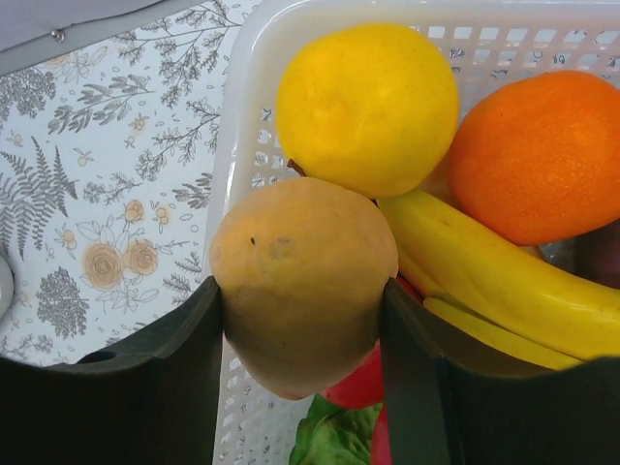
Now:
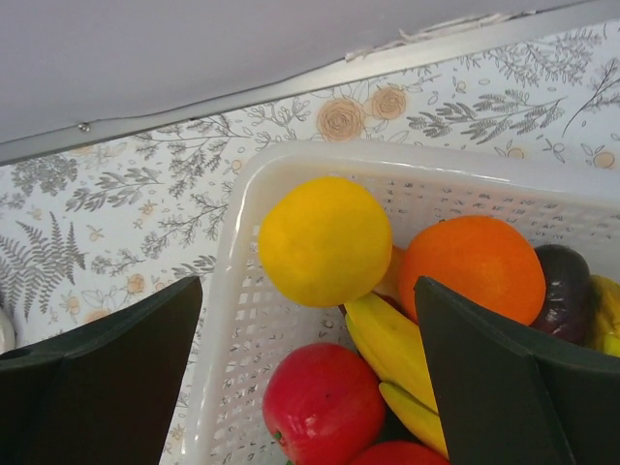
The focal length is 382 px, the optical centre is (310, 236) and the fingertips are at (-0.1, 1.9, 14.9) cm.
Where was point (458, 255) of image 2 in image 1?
[538, 116]
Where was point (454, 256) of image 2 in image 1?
[532, 118]
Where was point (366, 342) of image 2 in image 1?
[408, 251]
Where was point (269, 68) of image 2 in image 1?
out of view
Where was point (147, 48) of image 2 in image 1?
out of view
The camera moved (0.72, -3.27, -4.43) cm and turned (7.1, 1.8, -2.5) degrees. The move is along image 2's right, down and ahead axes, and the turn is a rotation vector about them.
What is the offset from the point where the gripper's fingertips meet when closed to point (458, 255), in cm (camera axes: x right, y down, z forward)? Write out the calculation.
Match in image 1: (538, 116)
Lens distortion: small
Corrected for the turn = (538, 116) rotated by (-7.1, -1.8, 2.5) degrees = (520, 177)
Parallax in y = 177 - 255 = -78 px
Pixels from centre = 177 - 236 = -59 px
Depth = (focal length × move down - pixels from centre × move ahead) / parallax = (382 × (-3.27) - (-59) × (-4.43)) / (-78) = (-1249.14 - 261.37) / (-78) = -1510.51 / (-78) = 19.4 cm
Right of the camera = (x - centre x) × depth / focal length = (458 - 310) × 19.4 / 382 = 7.5 cm
Down from the camera = (y - centre y) × depth / focal length = (255 - 236) × 19.4 / 382 = 1.0 cm
From the fingertips = (right, down, depth) - fingertips = (7.5, 1.0, 19.4) - (-0.1, 1.9, 14.9) = (7.6, -0.9, 4.5) cm
Is that point where the fingertips would close? no
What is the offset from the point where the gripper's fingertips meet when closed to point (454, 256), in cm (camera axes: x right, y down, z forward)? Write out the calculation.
Match in image 1: (532, 118)
Lens distortion: small
Corrected for the turn = (532, 118) rotated by (-7.1, -1.8, 2.5) degrees = (514, 179)
Parallax in y = 179 - 256 = -77 px
Pixels from centre = 179 - 236 = -57 px
Depth = (focal length × move down - pixels from centre × move ahead) / parallax = (382 × (-3.27) - (-57) × (-4.43)) / (-77) = (-1249.14 - 252.51) / (-77) = -1501.65 / (-77) = 19.5 cm
Right of the camera = (x - centre x) × depth / focal length = (454 - 310) × 19.5 / 382 = 7.4 cm
Down from the camera = (y - centre y) × depth / focal length = (256 - 236) × 19.5 / 382 = 1.0 cm
From the fingertips = (right, down, depth) - fingertips = (7.4, 1.0, 19.5) - (-0.1, 1.9, 14.9) = (7.5, -0.9, 4.6) cm
Is that point where the fingertips would close? no
